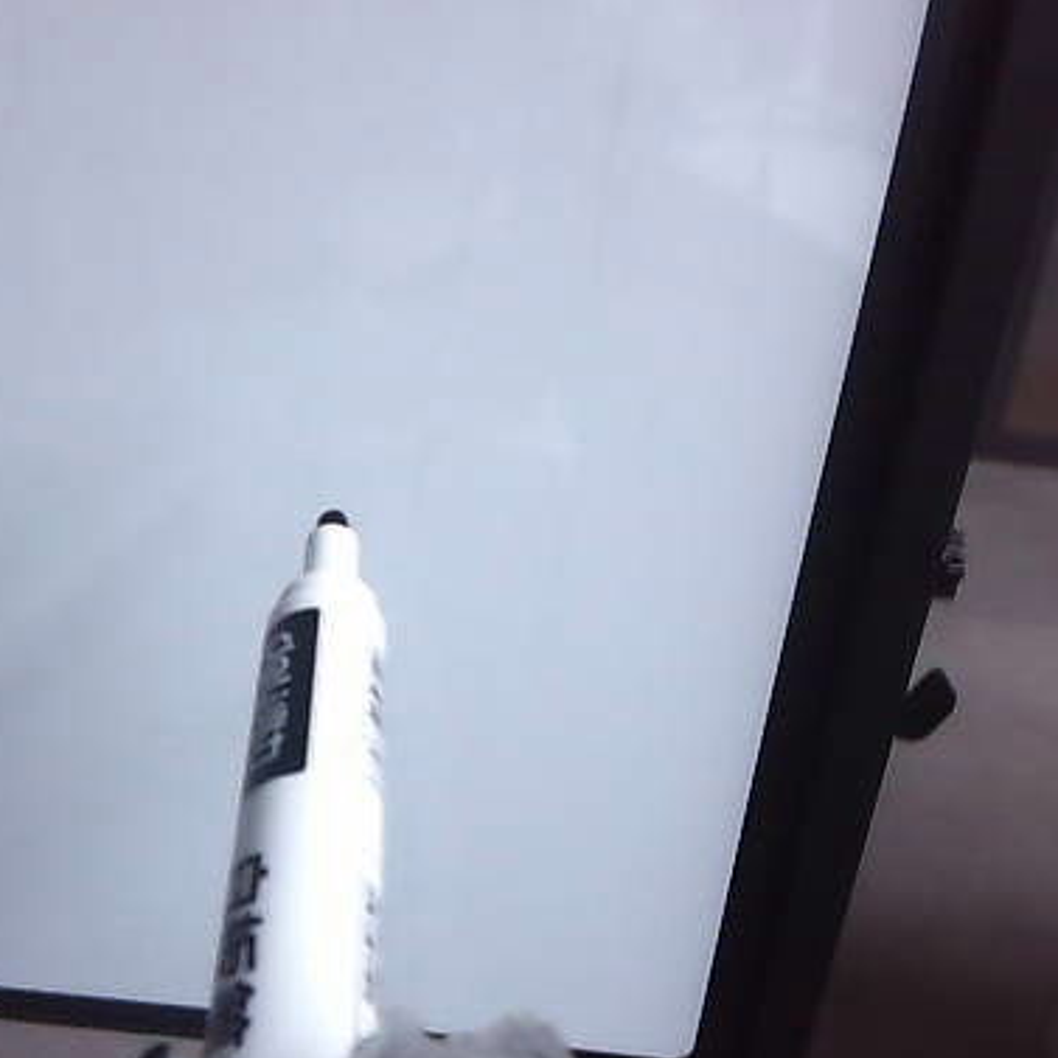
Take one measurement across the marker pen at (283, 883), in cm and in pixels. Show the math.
True size: about 1.3 cm
Edge pixels: (231, 876), (375, 897)
Apparent size = sqrt((375 - 231)^2 + (897 - 876)^2) = 146 px
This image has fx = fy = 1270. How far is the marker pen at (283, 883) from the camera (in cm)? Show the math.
Depth = focal length * true size / apparent size = 1270 * 1.3 / 146 = 11.3 cm
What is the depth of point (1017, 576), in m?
2.458
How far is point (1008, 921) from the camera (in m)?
1.558
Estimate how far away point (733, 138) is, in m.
0.366
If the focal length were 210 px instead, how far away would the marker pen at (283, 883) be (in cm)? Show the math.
Depth = focal length * true size / apparent size = 210 * 1.3 / 146 = 1.9 cm
